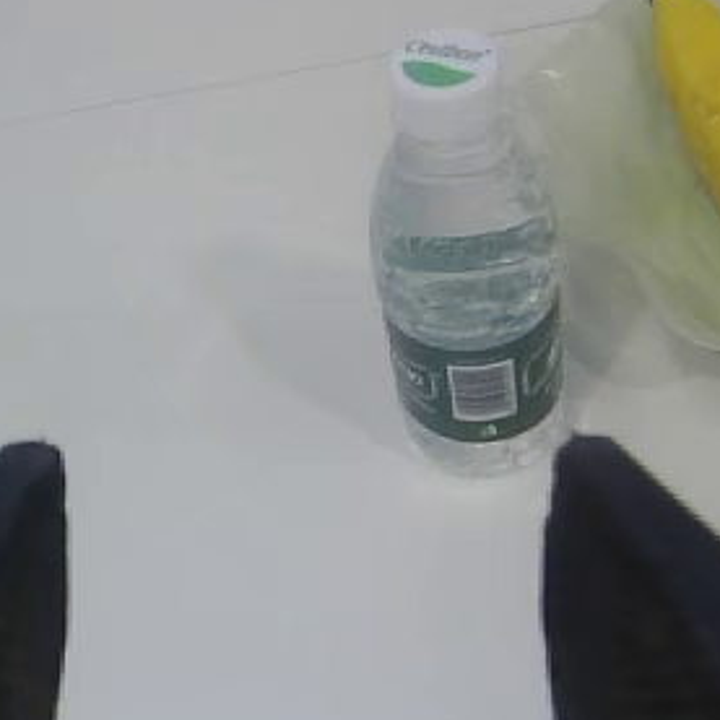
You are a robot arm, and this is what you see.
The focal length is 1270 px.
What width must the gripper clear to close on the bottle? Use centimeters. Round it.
6 cm.
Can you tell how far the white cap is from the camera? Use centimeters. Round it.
34 cm.
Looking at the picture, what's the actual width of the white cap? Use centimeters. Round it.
3 cm.
